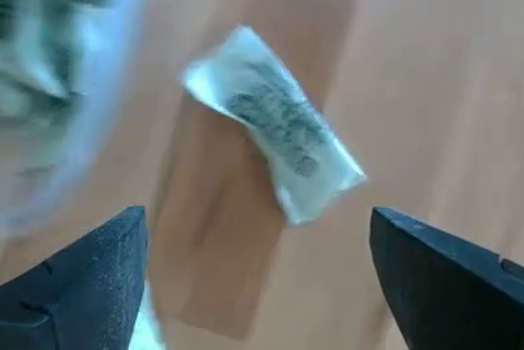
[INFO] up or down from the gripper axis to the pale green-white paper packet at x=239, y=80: up
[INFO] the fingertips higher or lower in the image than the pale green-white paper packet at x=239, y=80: lower
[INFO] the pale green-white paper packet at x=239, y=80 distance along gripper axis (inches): 1.5
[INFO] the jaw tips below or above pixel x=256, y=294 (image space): above
